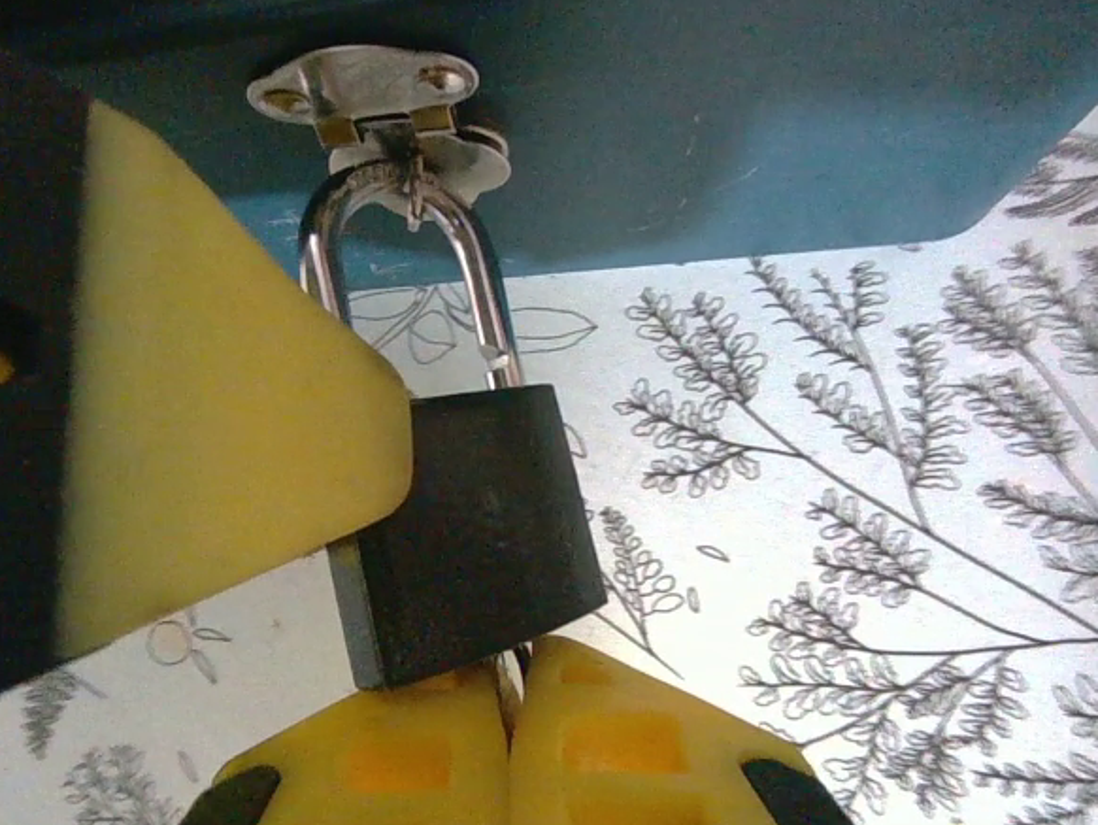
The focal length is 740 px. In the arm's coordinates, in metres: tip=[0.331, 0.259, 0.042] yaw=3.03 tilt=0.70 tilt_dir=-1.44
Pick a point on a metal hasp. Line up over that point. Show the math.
Metal hasp: pixel (378, 102)
Going straight down, the gripper lands at: (541, 656)
Error right in the picture ~ -0.007 m
Error up in the picture ~ 0.062 m
Picture right, in the arm's axes = (cos(yaw), sin(yaw)) = (cos(3.03), sin(3.03)) = (-0.994, 0.111)
Picture up, in the arm's axes = (-sin(yaw), cos(yaw)) = (-0.111, -0.994)
Move = error right * picture right + error up * picture up = -0.007 * (-0.994, 0.111) + 0.062 * (-0.111, -0.994) = (0.000, -0.062) m
New position = tip + move = (0.331, 0.259) + (0.000, -0.062) = (0.331, 0.197) m
Distance to move = sqrt(0.000**2 + (-0.062)**2) = 0.062 m
Lined up before the move (within 0.02 m)? 0.062 >= 0.02, so no
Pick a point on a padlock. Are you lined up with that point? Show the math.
Padlock: pixel (483, 565)
Going straight down, the gripper lands at: (541, 656)
Error right in the picture ~ 0.001 m
Error up in the picture ~ 0.014 m
Picture right, in the arm's axes = (cos(yaw), sin(yaw)) = (cos(3.03), sin(3.03)) = (-0.994, 0.111)
Picture up, in the arm's axes = (-sin(yaw), cos(yaw)) = (-0.111, -0.994)
Move = error right * picture right + error up * picture up = 0.001 * (-0.994, 0.111) + 0.014 * (-0.111, -0.994) = (-0.003, -0.014) m
New position = tip + move = (0.331, 0.259) + (-0.003, -0.014) = (0.328, 0.245) m
Distance to move = sqrt((-0.003)**2 + (-0.014)**2) = 0.014 m
Lined up (within 0.02 m)? 0.014 < 0.02, so yes
